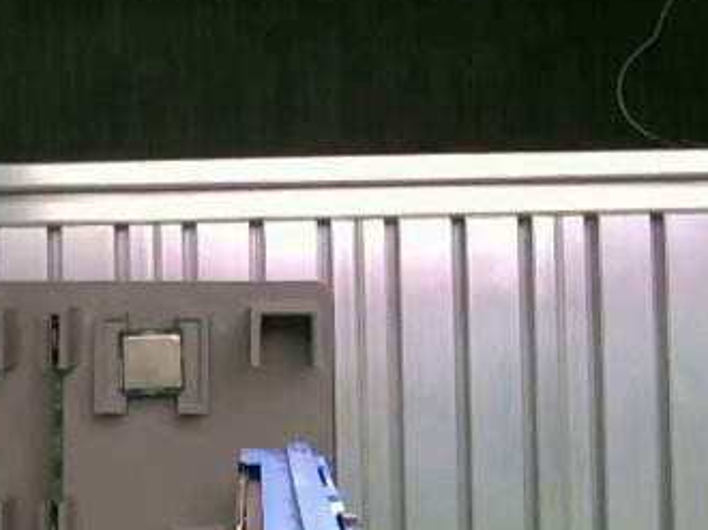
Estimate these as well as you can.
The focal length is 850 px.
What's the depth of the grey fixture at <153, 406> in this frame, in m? 0.476
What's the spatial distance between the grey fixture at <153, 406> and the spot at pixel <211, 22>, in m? 0.968
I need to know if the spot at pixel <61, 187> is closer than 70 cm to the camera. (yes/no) Yes.
